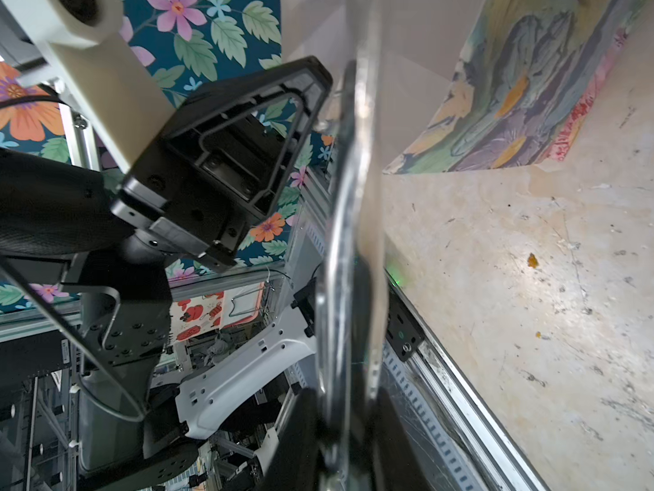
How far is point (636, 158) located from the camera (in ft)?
0.766

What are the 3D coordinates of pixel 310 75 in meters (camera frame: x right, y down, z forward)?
(-0.007, -0.066, 0.124)

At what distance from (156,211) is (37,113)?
413 mm

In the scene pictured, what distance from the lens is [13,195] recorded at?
158 millimetres

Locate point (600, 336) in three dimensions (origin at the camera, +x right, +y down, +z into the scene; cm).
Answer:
(25.4, 7.8, 27.4)

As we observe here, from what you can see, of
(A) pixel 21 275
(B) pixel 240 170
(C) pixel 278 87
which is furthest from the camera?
(A) pixel 21 275

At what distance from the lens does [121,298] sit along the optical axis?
0.690ft

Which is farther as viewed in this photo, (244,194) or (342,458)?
(244,194)

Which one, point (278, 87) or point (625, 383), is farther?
point (625, 383)

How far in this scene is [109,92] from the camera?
0.137 metres

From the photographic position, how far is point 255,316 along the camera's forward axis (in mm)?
1003

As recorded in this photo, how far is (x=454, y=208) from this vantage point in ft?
1.245

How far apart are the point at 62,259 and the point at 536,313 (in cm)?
40.9

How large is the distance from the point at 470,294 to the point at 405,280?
0.355ft

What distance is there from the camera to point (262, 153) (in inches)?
6.24

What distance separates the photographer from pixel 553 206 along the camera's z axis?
11.35 inches

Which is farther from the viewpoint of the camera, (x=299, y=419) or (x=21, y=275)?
(x=21, y=275)

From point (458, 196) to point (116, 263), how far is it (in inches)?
13.99

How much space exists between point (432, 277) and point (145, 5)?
0.507 m

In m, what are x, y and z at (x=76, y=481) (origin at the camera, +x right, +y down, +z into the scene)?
(-0.246, 0.216, 0.320)

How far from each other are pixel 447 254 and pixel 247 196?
0.315 m

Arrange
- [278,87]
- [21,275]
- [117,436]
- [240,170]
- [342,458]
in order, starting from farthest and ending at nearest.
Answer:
[117,436]
[21,275]
[240,170]
[278,87]
[342,458]

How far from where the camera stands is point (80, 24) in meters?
0.117
